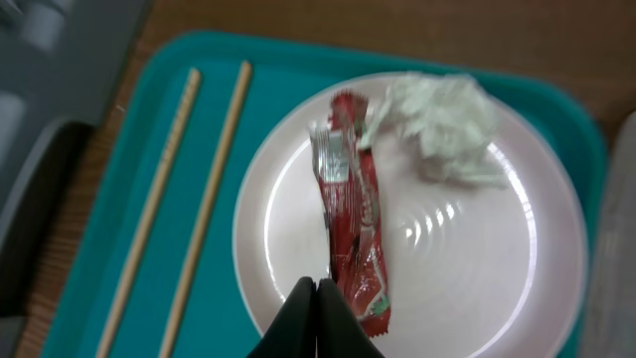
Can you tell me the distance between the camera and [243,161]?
0.224 meters

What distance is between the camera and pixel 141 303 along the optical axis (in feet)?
0.729

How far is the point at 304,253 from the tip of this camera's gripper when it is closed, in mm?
105

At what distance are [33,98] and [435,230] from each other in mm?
274

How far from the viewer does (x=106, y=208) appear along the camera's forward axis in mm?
232

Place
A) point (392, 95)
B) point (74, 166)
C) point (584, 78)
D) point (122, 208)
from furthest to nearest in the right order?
point (74, 166)
point (122, 208)
point (584, 78)
point (392, 95)

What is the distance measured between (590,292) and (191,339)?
0.755 ft

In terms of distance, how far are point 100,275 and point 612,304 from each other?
30.8cm

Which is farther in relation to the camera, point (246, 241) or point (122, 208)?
point (122, 208)

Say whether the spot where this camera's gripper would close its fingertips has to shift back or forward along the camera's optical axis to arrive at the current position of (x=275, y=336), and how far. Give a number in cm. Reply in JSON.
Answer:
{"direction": "back", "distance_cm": 3.4}

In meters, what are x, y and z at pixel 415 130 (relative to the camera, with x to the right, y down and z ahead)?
(0.048, -0.022, 0.154)

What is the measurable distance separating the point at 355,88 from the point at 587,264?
0.500 ft

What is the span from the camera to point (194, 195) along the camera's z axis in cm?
22.8

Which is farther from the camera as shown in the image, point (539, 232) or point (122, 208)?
point (122, 208)

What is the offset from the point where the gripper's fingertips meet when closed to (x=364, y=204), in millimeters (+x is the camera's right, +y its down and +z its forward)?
(26, -21, 76)

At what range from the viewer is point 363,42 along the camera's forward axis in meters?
0.225

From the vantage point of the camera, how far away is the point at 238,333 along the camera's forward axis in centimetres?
20.5

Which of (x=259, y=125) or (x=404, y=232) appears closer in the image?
(x=404, y=232)

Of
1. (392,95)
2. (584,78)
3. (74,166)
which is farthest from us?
(74,166)

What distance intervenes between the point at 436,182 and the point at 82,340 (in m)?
0.265

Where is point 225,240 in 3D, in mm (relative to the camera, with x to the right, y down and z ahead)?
(-61, 42, 217)

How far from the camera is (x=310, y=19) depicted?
23.8cm

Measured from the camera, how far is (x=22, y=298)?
24.8 centimetres

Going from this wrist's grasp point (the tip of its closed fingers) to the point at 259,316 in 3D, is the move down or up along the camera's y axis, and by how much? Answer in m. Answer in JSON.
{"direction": "down", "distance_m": 0.045}

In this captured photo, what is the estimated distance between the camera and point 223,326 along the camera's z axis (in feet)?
0.681

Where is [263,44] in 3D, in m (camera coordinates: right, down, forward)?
(-0.036, -0.093, 0.223)

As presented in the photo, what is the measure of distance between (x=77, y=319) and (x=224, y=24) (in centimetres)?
24.3
